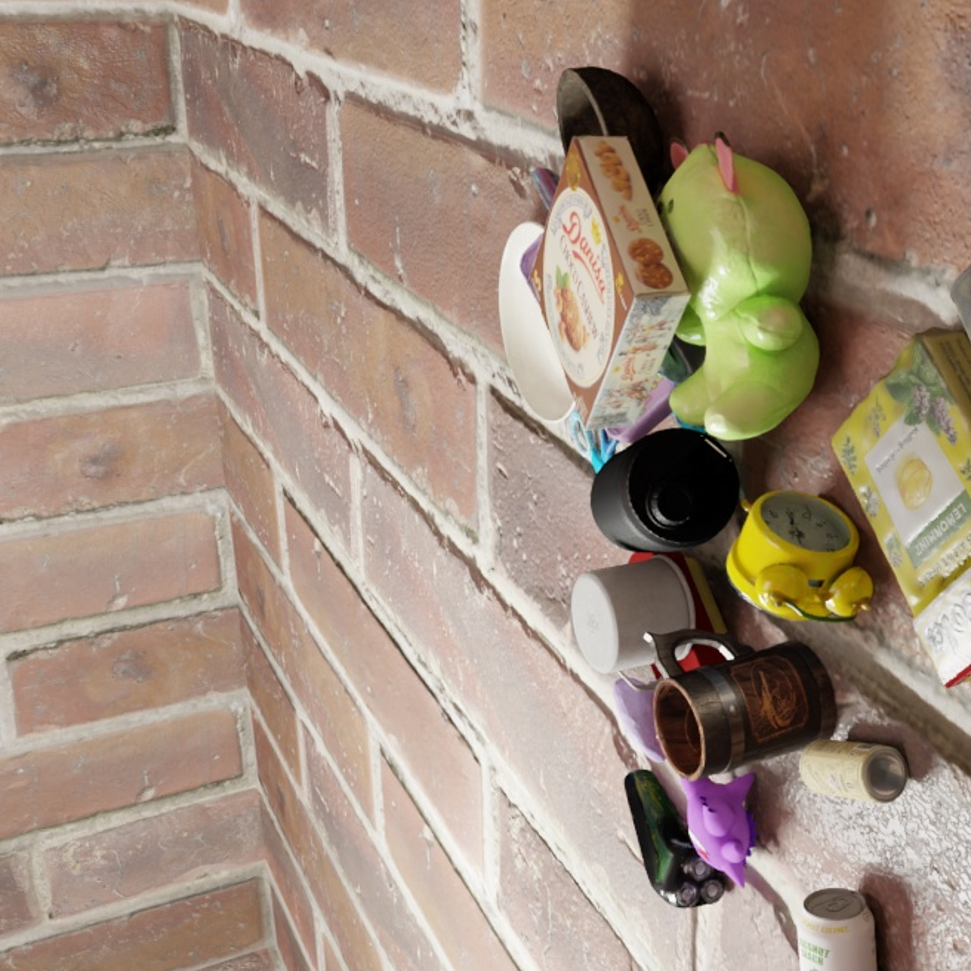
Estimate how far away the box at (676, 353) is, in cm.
107.4
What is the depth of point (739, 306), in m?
0.844
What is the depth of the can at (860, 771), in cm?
92.9
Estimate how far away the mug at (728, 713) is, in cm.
98.5
